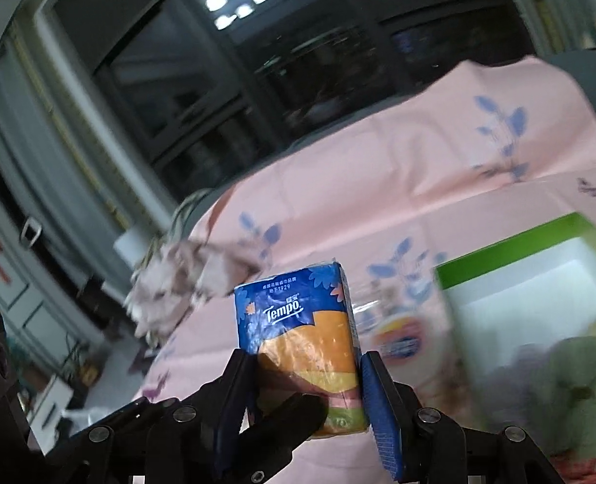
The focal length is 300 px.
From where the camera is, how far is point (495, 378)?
0.625 ft

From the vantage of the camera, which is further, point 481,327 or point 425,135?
point 425,135

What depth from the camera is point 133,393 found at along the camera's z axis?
4.418ft

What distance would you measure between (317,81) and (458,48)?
24.72 inches

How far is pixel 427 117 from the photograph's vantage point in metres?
0.535

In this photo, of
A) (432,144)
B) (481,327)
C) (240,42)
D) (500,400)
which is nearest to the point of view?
(500,400)

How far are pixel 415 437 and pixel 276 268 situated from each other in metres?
0.642

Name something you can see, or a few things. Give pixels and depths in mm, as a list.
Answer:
- pink-labelled tub (397, 336): 213 mm
- green box (517, 240): 266 mm

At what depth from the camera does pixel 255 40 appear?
3.522 ft

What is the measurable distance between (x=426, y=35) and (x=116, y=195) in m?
1.552

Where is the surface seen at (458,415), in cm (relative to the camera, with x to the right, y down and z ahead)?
(14.9, 15.5, 21.4)

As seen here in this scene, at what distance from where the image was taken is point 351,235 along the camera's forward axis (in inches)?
25.08

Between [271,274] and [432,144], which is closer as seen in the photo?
[432,144]

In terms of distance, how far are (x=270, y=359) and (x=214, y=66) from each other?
133.2cm

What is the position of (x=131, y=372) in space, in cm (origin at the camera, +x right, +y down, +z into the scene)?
(-106.6, 79.0, 156.5)

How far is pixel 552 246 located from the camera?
0.843ft

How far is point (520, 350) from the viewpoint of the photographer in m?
0.226

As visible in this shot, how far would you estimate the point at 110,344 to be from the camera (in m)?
2.126
